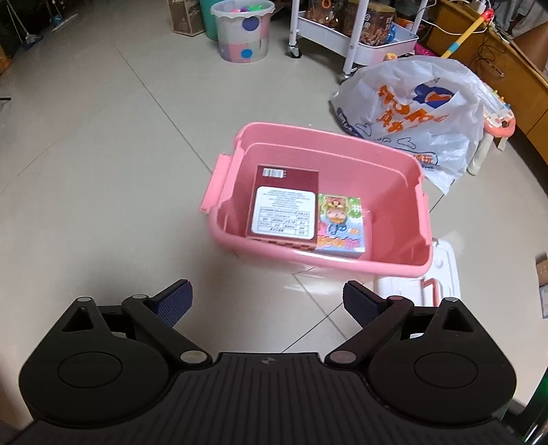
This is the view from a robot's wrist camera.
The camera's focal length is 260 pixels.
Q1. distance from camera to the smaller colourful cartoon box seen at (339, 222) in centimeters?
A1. 37.5cm

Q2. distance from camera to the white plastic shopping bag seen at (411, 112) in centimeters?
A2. 40.0cm

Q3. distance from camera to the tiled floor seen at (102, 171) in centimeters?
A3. 48.8cm

